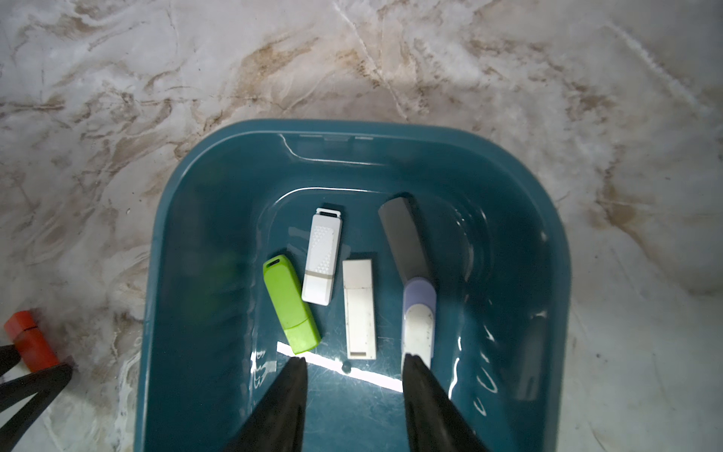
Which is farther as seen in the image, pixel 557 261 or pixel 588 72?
pixel 588 72

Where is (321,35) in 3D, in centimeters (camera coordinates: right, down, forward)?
(-2.3, -11.6, 16.6)

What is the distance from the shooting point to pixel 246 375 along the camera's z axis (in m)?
0.169

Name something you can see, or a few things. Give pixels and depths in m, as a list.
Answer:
- storage box [195,313]: 0.131 m
- marble tabletop [391,58]: 0.159 m

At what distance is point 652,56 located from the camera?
0.136 m

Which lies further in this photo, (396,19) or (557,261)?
(396,19)

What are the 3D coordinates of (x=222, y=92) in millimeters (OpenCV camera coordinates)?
(-95, -87, 178)

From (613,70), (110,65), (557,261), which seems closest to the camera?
(557,261)

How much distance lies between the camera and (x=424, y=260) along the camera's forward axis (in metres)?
0.146

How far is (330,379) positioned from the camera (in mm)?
162

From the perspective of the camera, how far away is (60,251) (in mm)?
202

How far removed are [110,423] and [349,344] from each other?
0.204 m

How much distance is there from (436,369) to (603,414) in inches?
3.59

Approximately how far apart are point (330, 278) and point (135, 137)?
0.180 meters

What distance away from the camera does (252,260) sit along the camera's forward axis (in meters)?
0.167

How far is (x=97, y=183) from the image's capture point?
19.6 cm

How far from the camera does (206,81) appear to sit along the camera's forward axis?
0.180 meters
